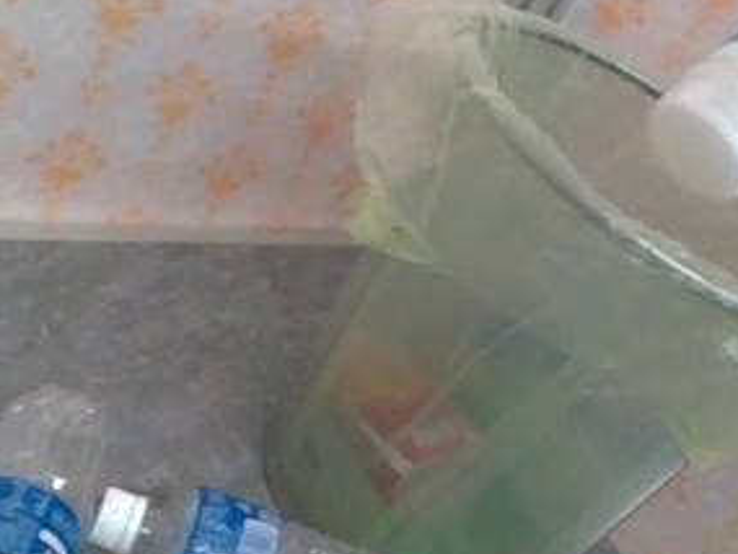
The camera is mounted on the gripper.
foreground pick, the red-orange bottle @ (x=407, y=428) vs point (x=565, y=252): Point (x=565, y=252)
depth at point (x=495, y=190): 463 millimetres
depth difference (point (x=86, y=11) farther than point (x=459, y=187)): 190 millimetres
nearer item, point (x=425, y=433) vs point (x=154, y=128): Point (x=425, y=433)
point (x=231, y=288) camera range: 774 millimetres
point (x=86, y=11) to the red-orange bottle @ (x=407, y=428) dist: 344 millimetres
